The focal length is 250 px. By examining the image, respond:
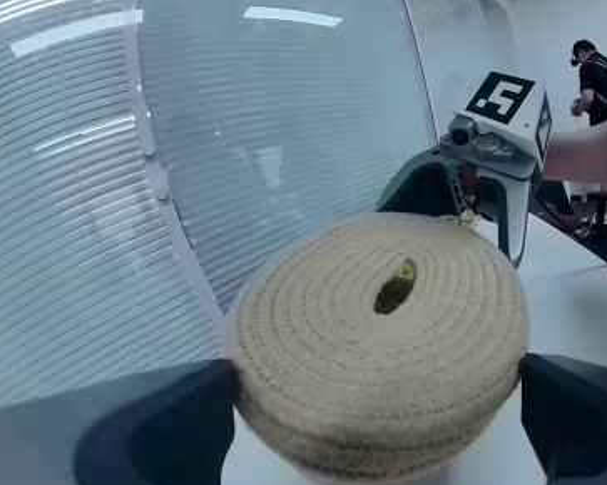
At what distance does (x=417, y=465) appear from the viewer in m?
0.071

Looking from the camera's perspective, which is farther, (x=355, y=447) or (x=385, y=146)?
(x=385, y=146)

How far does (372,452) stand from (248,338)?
0.225ft

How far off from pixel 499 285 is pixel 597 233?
4.605 feet

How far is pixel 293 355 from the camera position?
10.1 centimetres

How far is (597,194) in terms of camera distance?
675 mm

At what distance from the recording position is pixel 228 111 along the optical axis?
609 mm

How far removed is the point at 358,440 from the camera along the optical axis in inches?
2.86

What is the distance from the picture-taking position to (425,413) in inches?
2.76

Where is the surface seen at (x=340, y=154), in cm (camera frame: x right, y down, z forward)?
(10.8, -28.1, 77.8)

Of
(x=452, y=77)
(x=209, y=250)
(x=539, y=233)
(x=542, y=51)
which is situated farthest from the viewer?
(x=542, y=51)

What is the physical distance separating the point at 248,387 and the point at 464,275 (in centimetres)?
10.7

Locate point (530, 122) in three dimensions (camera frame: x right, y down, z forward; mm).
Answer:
(177, -102, 136)

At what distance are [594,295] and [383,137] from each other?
32.53 inches

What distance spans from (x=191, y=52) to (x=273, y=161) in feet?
1.137

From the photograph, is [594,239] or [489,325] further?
[594,239]

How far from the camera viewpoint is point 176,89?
54.6cm

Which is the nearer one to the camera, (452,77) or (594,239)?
(594,239)

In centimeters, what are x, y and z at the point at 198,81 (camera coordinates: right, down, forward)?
(-27.5, -37.8, 56.4)

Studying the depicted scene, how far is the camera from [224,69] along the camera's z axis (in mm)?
587

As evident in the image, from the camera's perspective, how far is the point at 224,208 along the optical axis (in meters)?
0.636

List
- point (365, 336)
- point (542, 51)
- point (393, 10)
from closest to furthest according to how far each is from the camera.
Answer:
point (365, 336) < point (393, 10) < point (542, 51)

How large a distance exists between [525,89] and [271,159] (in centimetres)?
60.9
